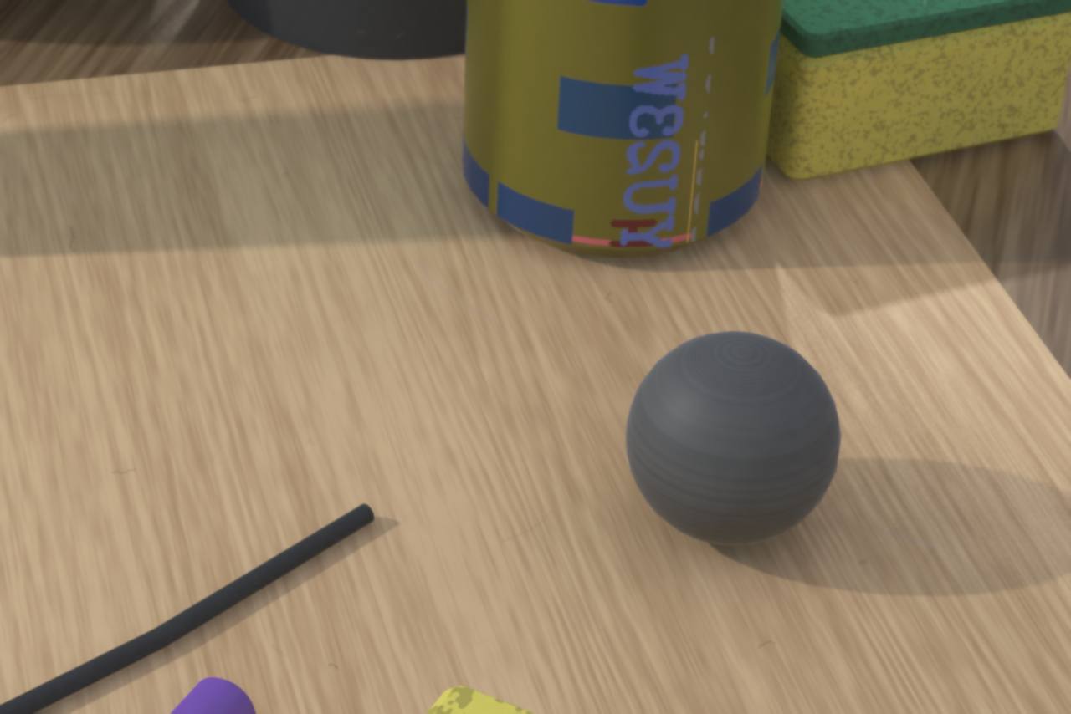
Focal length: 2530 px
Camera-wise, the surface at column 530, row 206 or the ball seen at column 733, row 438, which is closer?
The ball seen at column 733, row 438
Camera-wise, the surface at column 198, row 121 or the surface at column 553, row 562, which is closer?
The surface at column 553, row 562
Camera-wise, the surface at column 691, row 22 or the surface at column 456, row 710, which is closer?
The surface at column 456, row 710
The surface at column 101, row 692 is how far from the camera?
Approximately 17.2 inches
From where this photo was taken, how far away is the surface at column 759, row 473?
Approximately 17.8 inches
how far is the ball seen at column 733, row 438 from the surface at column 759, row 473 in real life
Approximately 0.3 inches
